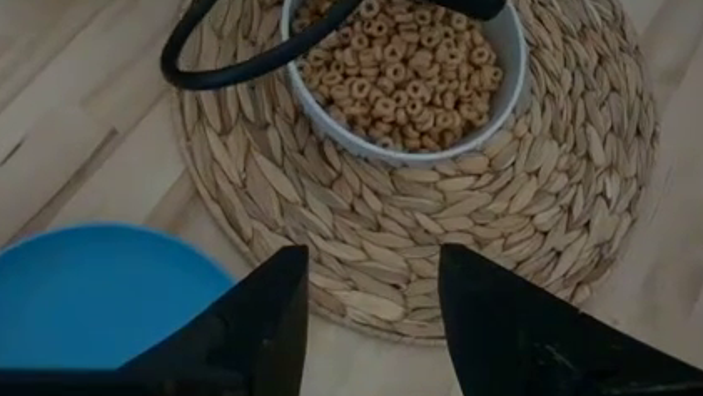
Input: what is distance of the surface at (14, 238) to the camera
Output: Roughly 32.1 cm.
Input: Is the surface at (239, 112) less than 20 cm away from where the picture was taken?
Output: No.
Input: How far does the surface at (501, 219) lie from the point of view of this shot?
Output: Roughly 39.4 cm.
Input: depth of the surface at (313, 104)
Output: Roughly 29.4 cm.
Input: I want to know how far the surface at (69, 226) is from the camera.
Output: Roughly 32.9 cm.
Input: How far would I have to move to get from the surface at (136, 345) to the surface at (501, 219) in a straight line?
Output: Roughly 25.8 cm.
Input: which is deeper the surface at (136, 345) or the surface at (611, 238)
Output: The surface at (611, 238).
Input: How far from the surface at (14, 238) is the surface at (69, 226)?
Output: Roughly 3.2 cm.
